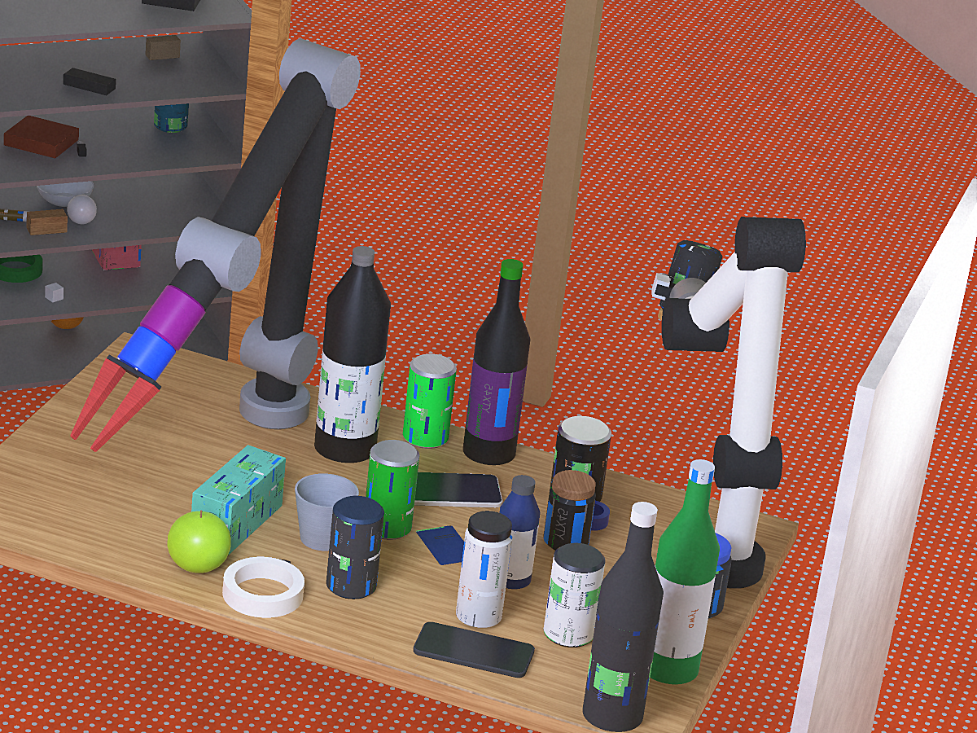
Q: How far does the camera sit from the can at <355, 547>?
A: 3.61 meters.
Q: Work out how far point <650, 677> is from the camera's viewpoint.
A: 3.57 meters.
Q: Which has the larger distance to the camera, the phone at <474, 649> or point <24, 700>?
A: Point <24, 700>.
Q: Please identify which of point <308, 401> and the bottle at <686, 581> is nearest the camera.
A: The bottle at <686, 581>.
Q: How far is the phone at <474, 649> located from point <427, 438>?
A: 0.50 meters.
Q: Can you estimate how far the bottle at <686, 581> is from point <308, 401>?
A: 0.76 meters.
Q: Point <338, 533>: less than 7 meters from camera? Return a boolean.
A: True
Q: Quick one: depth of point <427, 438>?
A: 3.99 meters.
